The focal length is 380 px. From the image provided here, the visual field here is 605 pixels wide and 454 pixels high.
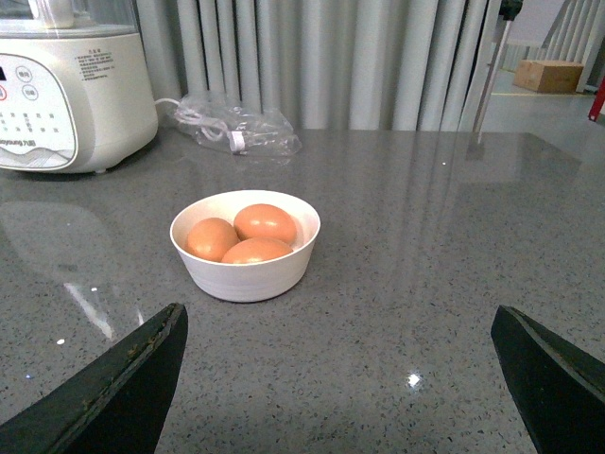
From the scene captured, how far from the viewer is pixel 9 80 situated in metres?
0.415

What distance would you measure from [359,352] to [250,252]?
0.341 ft

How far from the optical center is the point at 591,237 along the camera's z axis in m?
0.381

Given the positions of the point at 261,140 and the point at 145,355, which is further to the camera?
the point at 261,140

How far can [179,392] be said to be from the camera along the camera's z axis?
223mm

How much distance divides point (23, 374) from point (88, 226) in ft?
0.629

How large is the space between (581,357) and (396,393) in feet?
0.536

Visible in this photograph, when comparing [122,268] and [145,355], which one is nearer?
[145,355]

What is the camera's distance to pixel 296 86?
0.702 metres

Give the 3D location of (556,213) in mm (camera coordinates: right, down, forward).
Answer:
(289, -21, 426)

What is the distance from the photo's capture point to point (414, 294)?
0.994ft

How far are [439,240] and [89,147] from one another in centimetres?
42.8

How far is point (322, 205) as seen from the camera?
0.439 m

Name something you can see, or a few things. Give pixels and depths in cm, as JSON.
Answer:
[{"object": "egg", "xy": [267, 223], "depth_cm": 32.6}]

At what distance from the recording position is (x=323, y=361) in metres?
0.244

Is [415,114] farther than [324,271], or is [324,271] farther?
[415,114]

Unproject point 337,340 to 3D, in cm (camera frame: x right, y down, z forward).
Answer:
(2.3, 7.6, 26.0)

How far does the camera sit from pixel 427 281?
318mm
